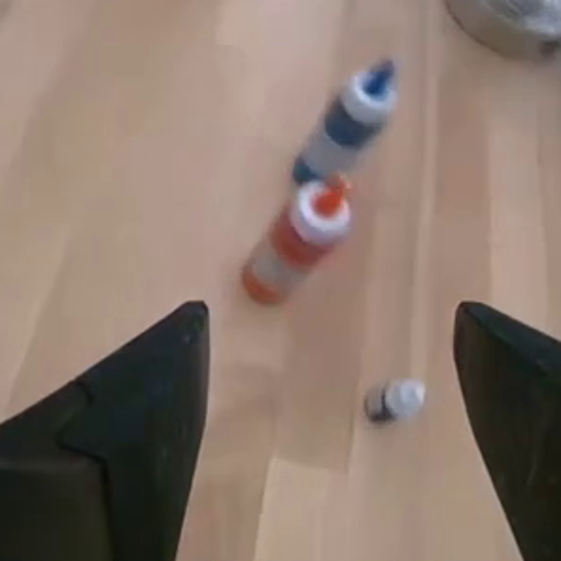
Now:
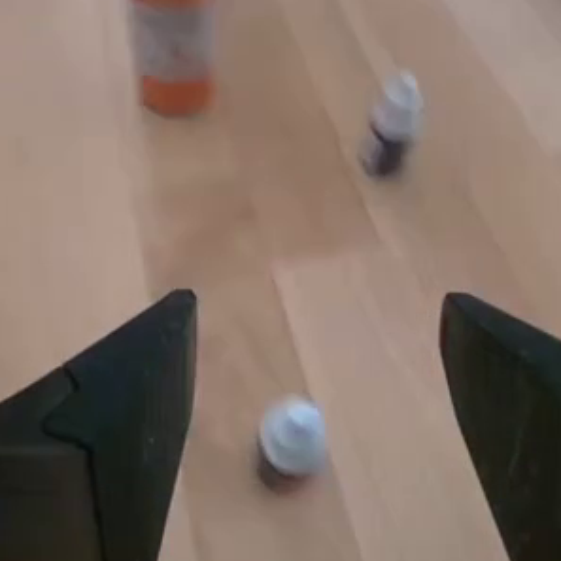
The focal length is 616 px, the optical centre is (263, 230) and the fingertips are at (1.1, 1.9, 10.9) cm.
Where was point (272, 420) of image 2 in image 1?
out of view
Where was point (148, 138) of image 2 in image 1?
[230, 309]
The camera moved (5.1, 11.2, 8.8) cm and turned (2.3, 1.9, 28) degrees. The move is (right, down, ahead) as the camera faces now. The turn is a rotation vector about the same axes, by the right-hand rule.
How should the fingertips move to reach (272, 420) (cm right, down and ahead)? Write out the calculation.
Match in image 1: out of view, so can't triangulate
Estimated depth ≈ 16.9 cm
Right of the camera = (x - centre x) × depth / focal length = (272 - 263) × 16.9 / 616 = 0.2 cm
Down from the camera = (y - centre y) × depth / focal length = (420 - 230) × 16.9 / 616 = 5.2 cm
Offset = (right, down, depth) - fingertips = (0.2, 5.2, 16.9) - (1.1, 1.9, 10.9) = (-0.9, 3.3, 6.0) cm
Is that point where the fingertips would close? no
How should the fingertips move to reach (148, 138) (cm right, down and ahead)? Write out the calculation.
Match in image 1: (230, 309)
Lens distortion: small
Corrected for the turn = (230, 309) rotated by (-2.3, -1.9, -28) degrees = (257, 345)
Disparity in y = 345 - 138 = 207 px
Pixels from centre = 345 - 230 = 115 px
Depth = (focal length × move down - pixels from centre × move ahead) / disparity = (616 × 11.2 - 115 × 8.8) / 207 = (6899.2 - 1012) / 207 = 5887.2 / 207 = 28.4 cm
Right of the camera = (x - centre x) × depth / focal length = (148 - 263) × 28.4 / 616 = -5.3 cm
Down from the camera = (y - centre y) × depth / focal length = (138 - 230) × 28.4 / 616 = -4.2 cm
Offset = (right, down, depth) - fingertips = (-5.3, -4.2, 28.4) - (1.1, 1.9, 10.9) = (-6.4, -6.1, 17.5) cm
Is that point where the fingertips would close? no
